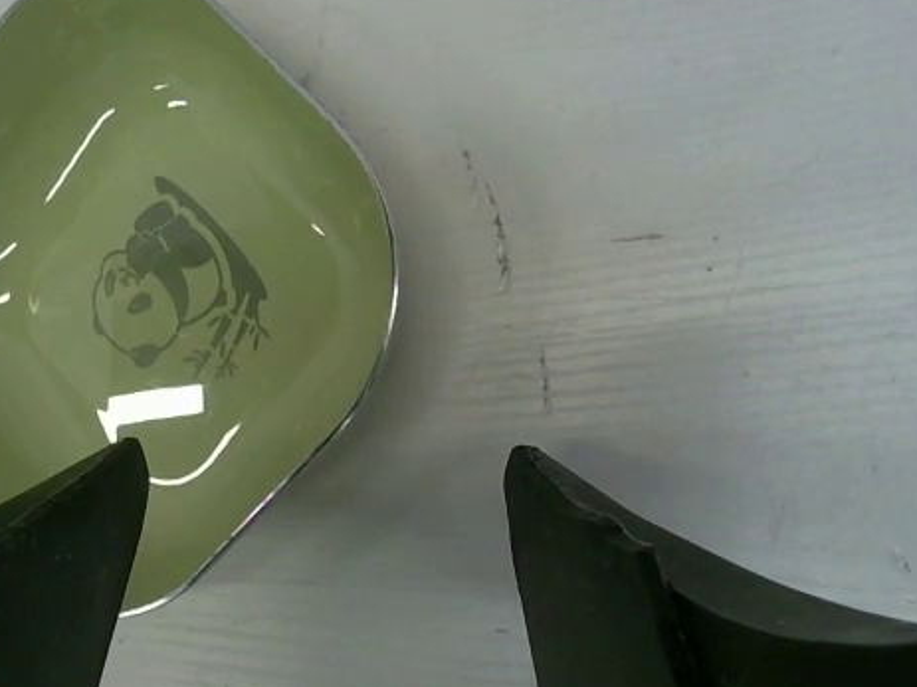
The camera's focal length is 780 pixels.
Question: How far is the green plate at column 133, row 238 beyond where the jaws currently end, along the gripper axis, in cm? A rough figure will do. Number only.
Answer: 9

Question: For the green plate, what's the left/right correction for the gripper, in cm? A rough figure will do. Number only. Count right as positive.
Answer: -6

